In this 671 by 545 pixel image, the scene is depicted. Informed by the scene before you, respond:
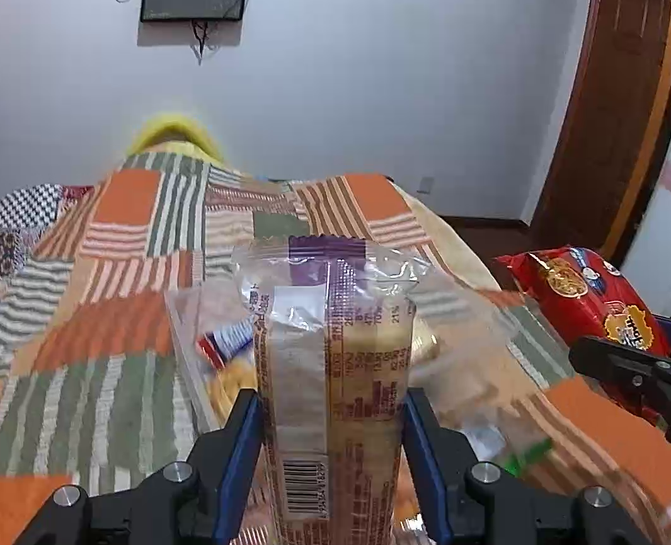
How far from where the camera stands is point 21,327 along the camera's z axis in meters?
0.380

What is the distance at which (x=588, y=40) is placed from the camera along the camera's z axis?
5.294 feet

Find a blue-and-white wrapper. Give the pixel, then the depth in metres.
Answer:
(223, 344), 0.295 metres

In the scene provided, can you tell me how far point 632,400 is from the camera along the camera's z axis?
0.122 meters

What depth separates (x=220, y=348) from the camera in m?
0.293

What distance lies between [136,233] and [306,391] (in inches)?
24.51

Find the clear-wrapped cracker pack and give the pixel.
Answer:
[334, 391]

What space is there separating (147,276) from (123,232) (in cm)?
14.0

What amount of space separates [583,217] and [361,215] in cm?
173.4

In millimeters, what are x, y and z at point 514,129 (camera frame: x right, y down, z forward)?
(1035, -849, 1980)

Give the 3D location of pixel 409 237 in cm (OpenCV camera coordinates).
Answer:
(14.1, -6.7, 72.8)

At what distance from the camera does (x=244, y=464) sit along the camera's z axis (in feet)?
0.279

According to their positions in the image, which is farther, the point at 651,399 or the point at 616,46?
the point at 616,46

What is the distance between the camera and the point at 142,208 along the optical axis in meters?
0.662

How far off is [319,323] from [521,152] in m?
2.410

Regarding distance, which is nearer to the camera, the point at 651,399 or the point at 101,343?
the point at 651,399

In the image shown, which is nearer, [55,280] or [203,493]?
[203,493]

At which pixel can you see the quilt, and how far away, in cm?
(82,397), 27.0 cm

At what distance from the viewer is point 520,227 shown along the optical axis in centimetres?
238.6

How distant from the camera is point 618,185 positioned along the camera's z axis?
1600mm
